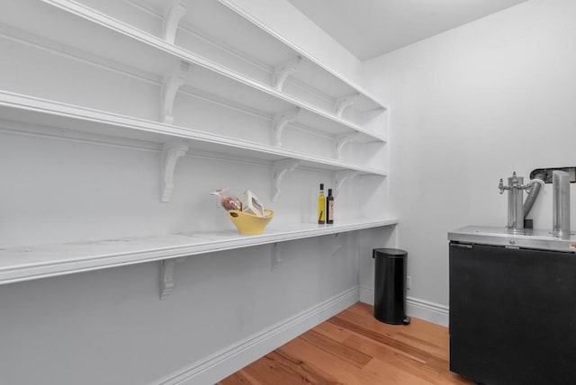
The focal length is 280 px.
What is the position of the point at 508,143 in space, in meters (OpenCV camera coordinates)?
(1.61, -0.36, 2.03)

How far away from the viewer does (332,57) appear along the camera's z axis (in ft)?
8.09

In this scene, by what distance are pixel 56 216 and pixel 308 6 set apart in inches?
81.3

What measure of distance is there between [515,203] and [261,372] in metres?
1.88

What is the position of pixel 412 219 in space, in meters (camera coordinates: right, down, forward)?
(1.12, 0.24, 2.49)

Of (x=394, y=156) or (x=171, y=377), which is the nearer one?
(x=171, y=377)

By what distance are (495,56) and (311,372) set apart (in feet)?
8.47

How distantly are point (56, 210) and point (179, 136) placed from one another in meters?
0.52

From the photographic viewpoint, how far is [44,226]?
1004 millimetres

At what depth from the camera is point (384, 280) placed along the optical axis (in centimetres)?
231

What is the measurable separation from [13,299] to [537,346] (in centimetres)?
225

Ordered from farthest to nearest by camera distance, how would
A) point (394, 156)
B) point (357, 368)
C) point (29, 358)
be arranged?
point (394, 156) > point (357, 368) > point (29, 358)

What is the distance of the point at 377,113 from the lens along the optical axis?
2.72 metres

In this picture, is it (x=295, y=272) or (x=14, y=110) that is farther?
(x=295, y=272)

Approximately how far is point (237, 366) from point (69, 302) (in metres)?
0.98

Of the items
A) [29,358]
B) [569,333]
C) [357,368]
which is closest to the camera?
[29,358]

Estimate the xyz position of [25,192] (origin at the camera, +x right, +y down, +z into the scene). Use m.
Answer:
(-0.92, 0.00, 0.97)

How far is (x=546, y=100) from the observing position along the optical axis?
6.21ft

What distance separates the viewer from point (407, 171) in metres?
2.53

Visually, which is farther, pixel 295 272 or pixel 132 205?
pixel 295 272

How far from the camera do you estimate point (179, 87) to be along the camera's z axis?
53.5 inches

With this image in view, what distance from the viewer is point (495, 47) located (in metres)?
2.11

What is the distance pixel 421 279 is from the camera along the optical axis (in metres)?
2.41
